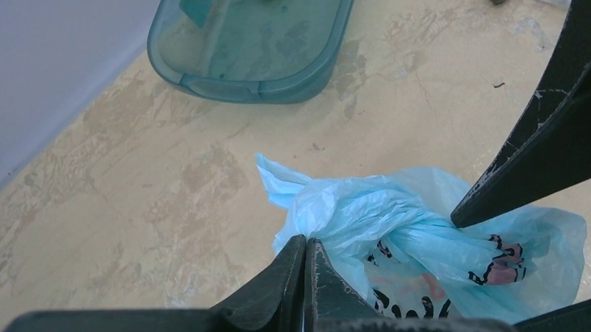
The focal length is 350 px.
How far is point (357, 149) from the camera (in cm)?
42.0
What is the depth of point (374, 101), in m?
0.433
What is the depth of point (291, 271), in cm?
10.2
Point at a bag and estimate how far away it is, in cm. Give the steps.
Pixel: (496, 269)
Opposite edges: (278, 232), (583, 255)
Span in the image = √((583 - 278)² + (255 - 232)²) = 306 px
Real span ≈ 15.4 cm
Distance = focal length × real span / span in the image = 350 × 15.4 / 306 = 17.6 cm
